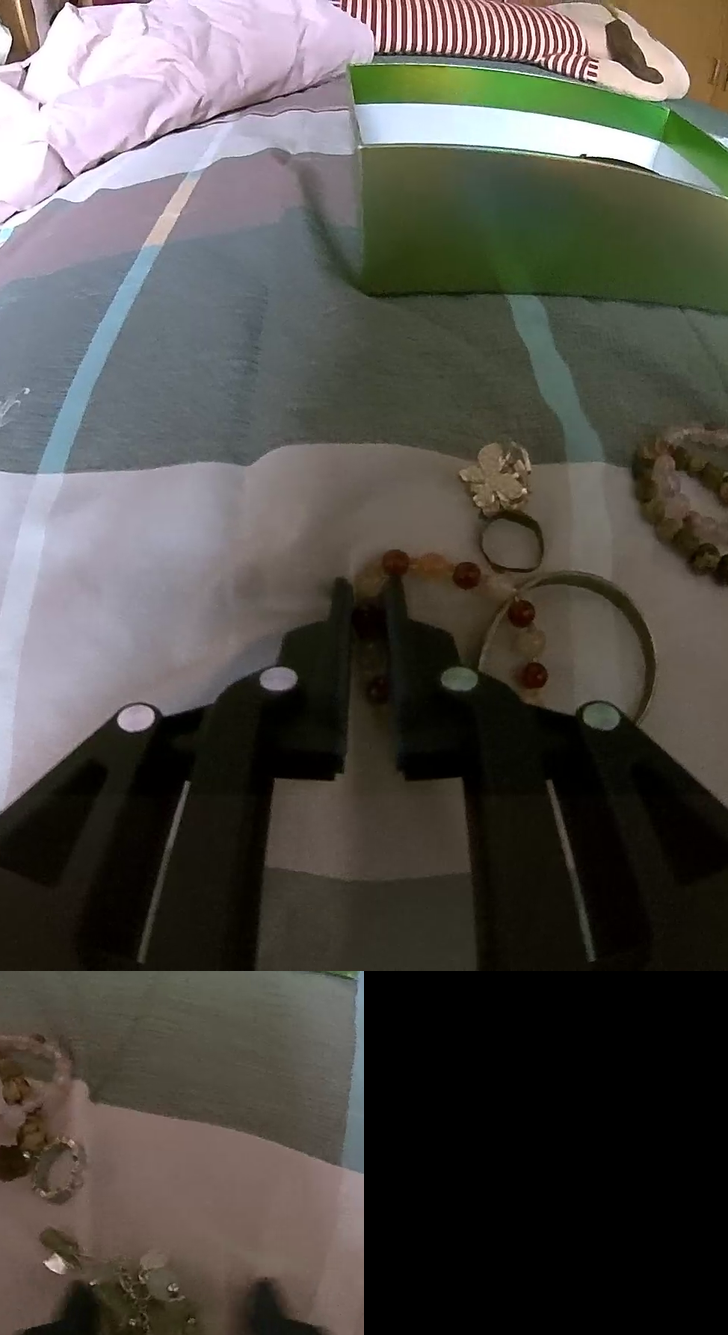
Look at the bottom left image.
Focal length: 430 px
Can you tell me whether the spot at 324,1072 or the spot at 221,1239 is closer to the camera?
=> The spot at 221,1239 is closer.
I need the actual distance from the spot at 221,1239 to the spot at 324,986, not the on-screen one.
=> It's about 142 mm.
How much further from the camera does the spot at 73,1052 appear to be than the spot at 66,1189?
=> Just about 33 mm.
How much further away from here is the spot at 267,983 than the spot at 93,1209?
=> Depth difference is 61 mm.
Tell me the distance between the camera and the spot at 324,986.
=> Roughly 196 mm.
